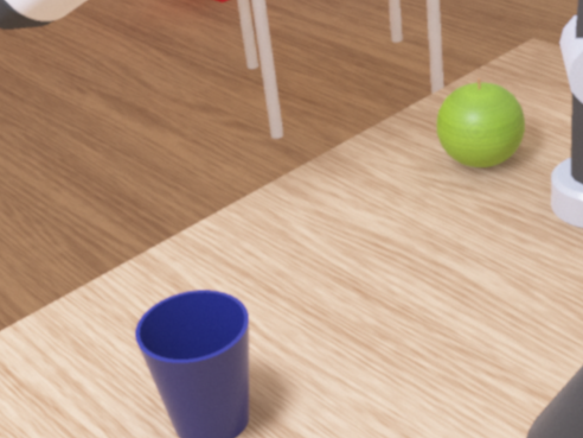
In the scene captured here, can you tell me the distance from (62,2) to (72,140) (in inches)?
75.07

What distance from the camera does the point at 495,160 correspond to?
103.4cm

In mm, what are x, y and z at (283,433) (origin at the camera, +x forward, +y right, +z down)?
(800, -5, 149)

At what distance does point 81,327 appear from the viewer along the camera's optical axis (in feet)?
3.049

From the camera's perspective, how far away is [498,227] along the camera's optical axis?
38.49 inches

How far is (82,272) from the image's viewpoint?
2245 millimetres

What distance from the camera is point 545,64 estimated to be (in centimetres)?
121.7

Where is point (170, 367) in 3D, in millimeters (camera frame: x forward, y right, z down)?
(746, -79, 96)

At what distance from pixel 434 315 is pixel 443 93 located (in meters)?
0.367

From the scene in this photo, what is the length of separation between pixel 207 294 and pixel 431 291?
0.205 m

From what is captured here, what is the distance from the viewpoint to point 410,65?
9.278 feet

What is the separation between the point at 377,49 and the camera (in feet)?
9.608

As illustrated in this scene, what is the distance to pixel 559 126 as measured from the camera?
110.6 cm

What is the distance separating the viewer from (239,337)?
75.5 cm

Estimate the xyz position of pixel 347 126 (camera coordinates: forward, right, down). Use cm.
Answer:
(261.0, 12.8, -21.1)
